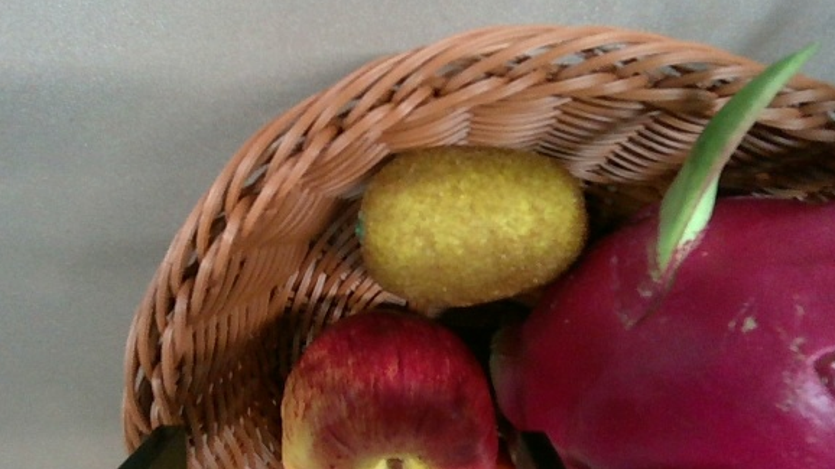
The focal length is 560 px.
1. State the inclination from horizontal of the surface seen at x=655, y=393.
51 degrees.
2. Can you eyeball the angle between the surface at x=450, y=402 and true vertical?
47 degrees.
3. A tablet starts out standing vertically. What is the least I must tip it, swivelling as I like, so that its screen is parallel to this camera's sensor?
72 degrees.
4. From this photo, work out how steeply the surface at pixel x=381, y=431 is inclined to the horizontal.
9 degrees.
